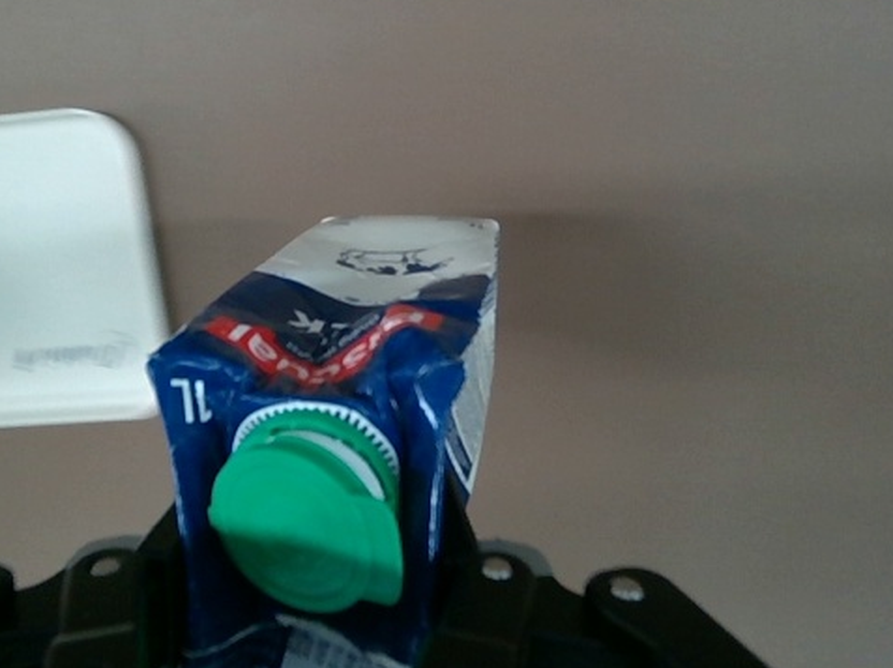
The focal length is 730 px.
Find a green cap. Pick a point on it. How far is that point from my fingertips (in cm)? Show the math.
Where the fingertips would meet: pixel (329, 507), depth ~ 16.4 cm
Green cap: pixel (304, 502), depth ~ 11.7 cm
Ahead = object depth - fingertip depth = 11.7 - 16.4 = -4.7 cm
Right of the fingertips ~ -0.1 cm
Down from the fingertips ~ -1.8 cm
Distance = sqrt(ahead**2 + right**2 + down**2) = sqrt((-4.7)**2 + (-0.1)**2 + (-1.8)**2) = 5.0 cm
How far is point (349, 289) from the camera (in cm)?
18.4
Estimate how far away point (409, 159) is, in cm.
47.2
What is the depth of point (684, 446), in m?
0.514
